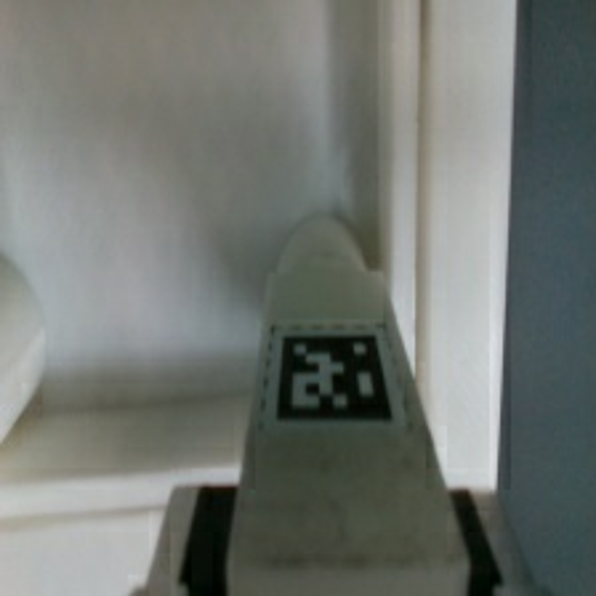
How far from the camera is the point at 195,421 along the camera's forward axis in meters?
0.141

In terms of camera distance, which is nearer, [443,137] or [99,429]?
[443,137]

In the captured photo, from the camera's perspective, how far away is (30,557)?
130 mm

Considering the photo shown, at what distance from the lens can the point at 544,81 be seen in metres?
0.132

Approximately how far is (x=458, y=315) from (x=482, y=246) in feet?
0.040

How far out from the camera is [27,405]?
14.8 cm

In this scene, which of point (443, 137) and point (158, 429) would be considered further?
point (158, 429)

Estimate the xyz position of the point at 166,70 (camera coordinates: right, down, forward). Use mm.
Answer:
(-42, -39, 131)

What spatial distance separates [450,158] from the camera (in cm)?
10.9

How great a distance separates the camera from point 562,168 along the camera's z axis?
5.41 inches

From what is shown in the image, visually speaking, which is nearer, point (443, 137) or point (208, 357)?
point (443, 137)

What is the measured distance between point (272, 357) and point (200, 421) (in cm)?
6.7

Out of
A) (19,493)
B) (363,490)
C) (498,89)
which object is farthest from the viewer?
(19,493)

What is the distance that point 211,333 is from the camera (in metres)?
0.146

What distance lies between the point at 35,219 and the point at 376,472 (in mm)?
129

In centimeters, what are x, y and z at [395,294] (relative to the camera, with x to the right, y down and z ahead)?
(2.6, 0.0, 11.6)

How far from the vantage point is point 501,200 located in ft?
0.365

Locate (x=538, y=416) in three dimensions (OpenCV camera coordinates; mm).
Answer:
(87, 25, 154)

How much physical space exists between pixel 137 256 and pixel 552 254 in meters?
0.140

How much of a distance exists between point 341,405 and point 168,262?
90 millimetres

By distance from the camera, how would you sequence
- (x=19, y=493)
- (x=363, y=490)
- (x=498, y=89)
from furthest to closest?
(x=19, y=493)
(x=498, y=89)
(x=363, y=490)

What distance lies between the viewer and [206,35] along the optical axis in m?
0.129

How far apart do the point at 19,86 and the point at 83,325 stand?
47 millimetres
